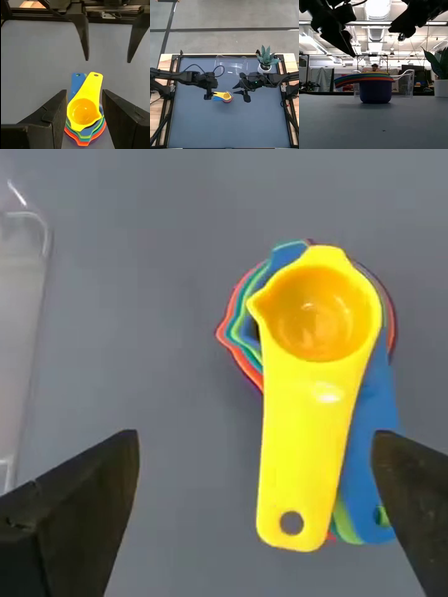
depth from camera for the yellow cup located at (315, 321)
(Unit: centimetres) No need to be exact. about 20 cm
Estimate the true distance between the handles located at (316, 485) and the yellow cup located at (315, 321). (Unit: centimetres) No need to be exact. about 8 cm
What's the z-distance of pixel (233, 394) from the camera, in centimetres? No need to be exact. about 25 cm
